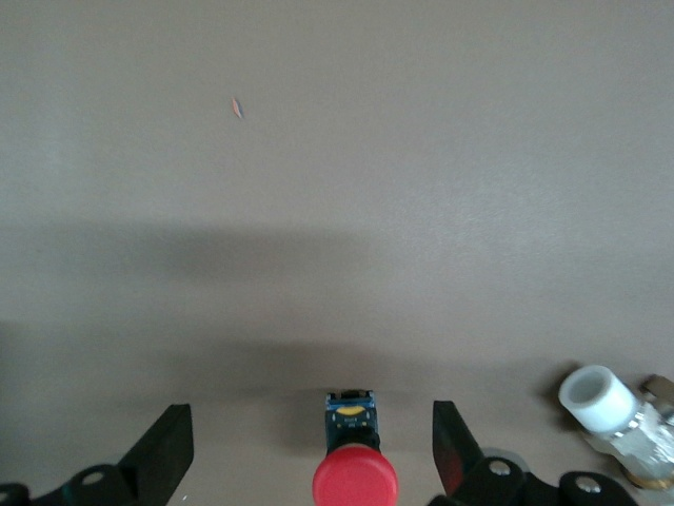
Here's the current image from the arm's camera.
Compute the norm of the vector from the red button seen at column 356, row 481 to the surface at column 162, row 261. Measure in centimetres. No need to be exact. Just the number.

17

Identify the one closer to the camera: the red button seen at column 356, row 481 or the surface at column 137, row 182.

red button seen at column 356, row 481

Is the surface at column 566, row 474 further away from the camera than the surface at column 170, row 27? Answer yes or no.

No.

In this picture, how far from the camera is the surface at column 162, row 261, in centimetres? No need to be exact. Just the number.

25

Let me check the distance from the surface at column 130, row 102 to the surface at column 244, row 485. Measure in centimetres. No need to be exact. Just the number.

25

What's the z-distance of the surface at column 244, row 485 from the camera, in centimetres? No need to be exact. Just the number.

26

i need the depth for the surface at column 130, row 102
Measure in centimetres. No need to be exact. Just the number.

24

Find the real distance, not the image one, between the surface at column 104, row 291 and the surface at column 170, row 27. Measure in centimetres. No need to be exact. Just the number.

16

